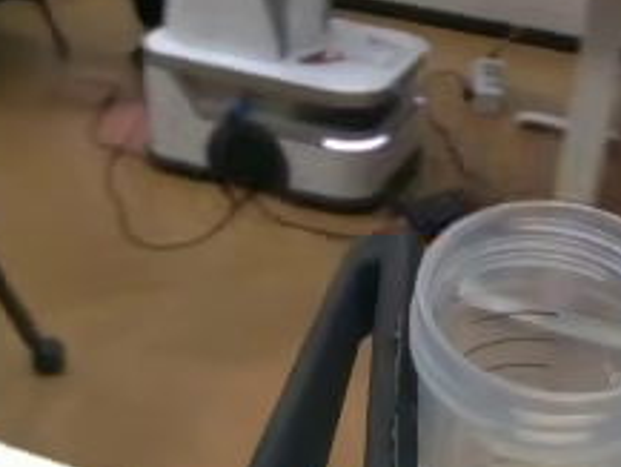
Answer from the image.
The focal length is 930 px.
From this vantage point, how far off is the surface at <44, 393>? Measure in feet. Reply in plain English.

The camera sees the surface at <44, 393> at a depth of 5.1ft.

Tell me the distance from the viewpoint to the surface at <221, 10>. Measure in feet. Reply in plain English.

From the lens, the surface at <221, 10> is about 6.8ft away.

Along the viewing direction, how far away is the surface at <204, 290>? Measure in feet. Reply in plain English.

The depth of the surface at <204, 290> is 5.9ft.

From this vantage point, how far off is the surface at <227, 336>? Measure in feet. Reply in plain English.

The surface at <227, 336> sits 5.5ft from the camera.

